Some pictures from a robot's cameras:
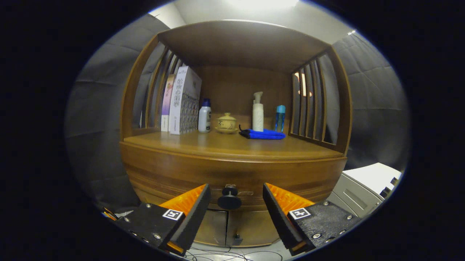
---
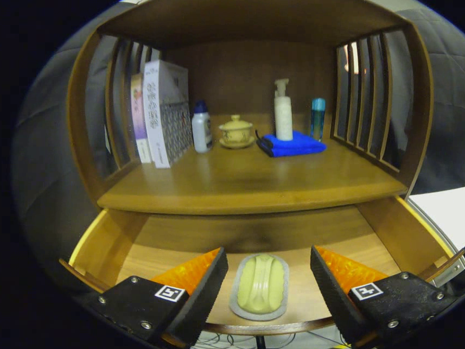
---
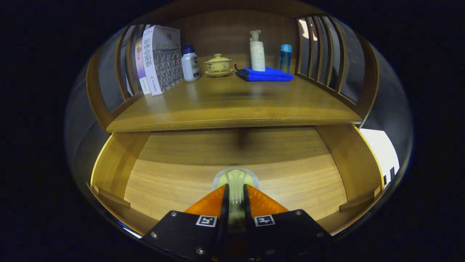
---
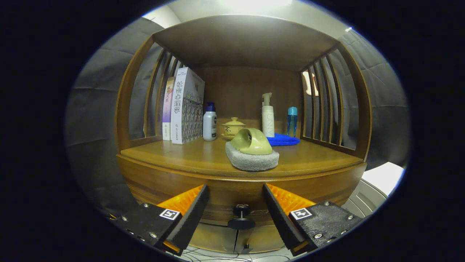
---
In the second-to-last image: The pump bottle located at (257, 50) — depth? 0.257 meters
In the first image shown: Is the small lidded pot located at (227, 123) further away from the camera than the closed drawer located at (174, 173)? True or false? true
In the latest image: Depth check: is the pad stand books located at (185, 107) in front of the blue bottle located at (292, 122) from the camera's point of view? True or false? true
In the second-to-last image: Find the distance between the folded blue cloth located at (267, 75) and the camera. 0.250 meters
